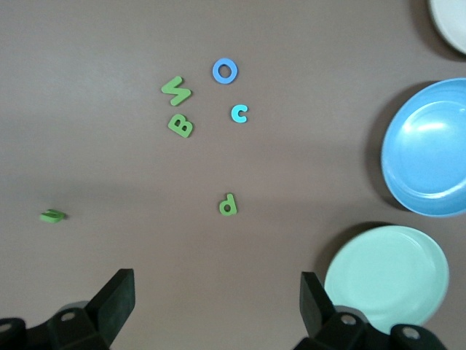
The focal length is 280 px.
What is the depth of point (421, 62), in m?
0.404
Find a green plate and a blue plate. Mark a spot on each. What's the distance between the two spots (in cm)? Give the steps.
Green plate: at (389, 273), depth ≈ 47.3 cm
Blue plate: at (424, 142), depth ≈ 42.3 cm
Offset across the image ≈ 21.7 cm
Depth offset = 47.3 - 42.3 = 5.0 cm
Distance = sqrt(offset across the image^2 + depth offset^2) = sqrt(21.7^2 + 5.0^2) = 22.3 cm
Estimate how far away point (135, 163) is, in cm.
41.6
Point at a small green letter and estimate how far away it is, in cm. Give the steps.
Position in the image: (178, 124)
Opposite edges: (171, 118), (191, 132)
Apparent size = sqrt((191 - 171)^2 + (132 - 118)^2) = 24 px
Physical size ≈ 3.4 cm
Depth = focal length * physical size / apparent size = 280 * 3.4 / 24 = 39.7 cm
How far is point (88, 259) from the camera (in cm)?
44.7
